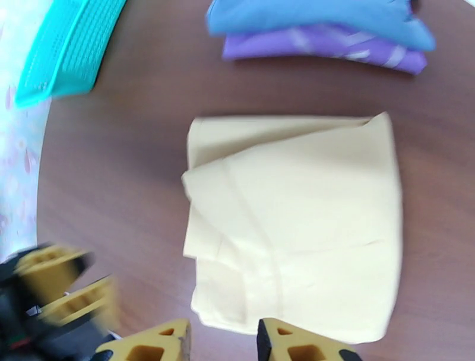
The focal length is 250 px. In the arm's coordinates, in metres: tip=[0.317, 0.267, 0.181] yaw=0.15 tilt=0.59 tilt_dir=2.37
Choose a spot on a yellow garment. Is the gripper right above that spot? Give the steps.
Yellow garment: at (297, 225)
Spot straight below the gripper: (294, 246)
Offset right in the picture ≈ 0.002 m
Offset up in the picture ≈ 0.020 m
Picture right, in the arm's axes = (cos(yaw), sin(yaw)) = (cos(0.15), sin(0.15)) = (0.989, 0.149)
Picture up, in the arm's axes = (-sin(yaw), cos(yaw)) = (-0.149, 0.989)
Move = offset right × picture right + offset up × picture up = 0.002 × (0.989, 0.149) + 0.020 × (-0.149, 0.989) = (-0.001, 0.020) m
New position = tip + move = (0.317, 0.267) + (-0.001, 0.020) = (0.316, 0.287) m
Distance to move = √((-0.001)² + 0.020²) = 0.02002 m
Lined up (within 0.02 m)? 0.02002 ≥ 0.02, so no
